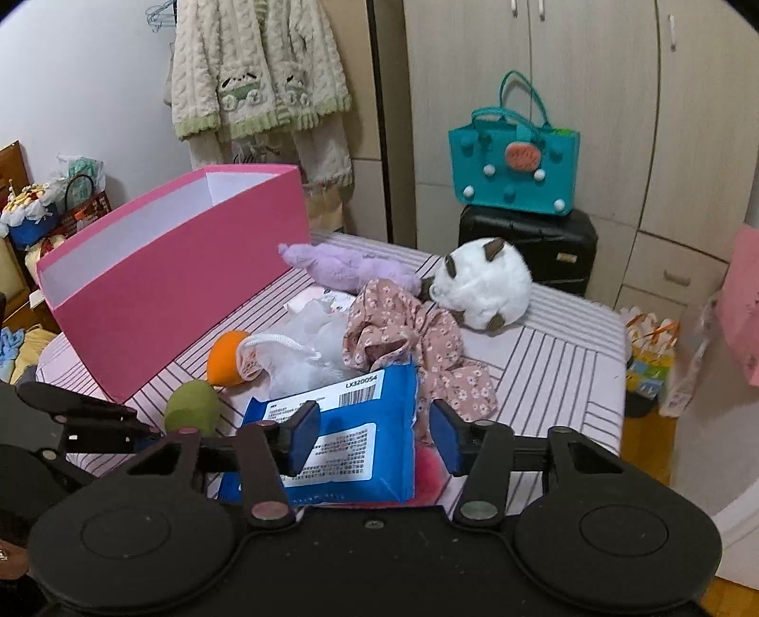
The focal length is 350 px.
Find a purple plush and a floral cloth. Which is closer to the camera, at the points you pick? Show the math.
Purple plush: pixel (342, 271), depth ≈ 29.0 cm
Floral cloth: pixel (403, 332), depth ≈ 20.0 cm
Comparison: 20.0 < 29.0
Answer: floral cloth
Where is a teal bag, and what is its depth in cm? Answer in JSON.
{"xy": [515, 166], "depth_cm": 68.0}
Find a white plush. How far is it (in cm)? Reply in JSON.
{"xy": [479, 290], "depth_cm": 26.1}
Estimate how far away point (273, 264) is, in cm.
36.6
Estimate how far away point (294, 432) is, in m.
0.11
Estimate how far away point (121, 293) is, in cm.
22.5
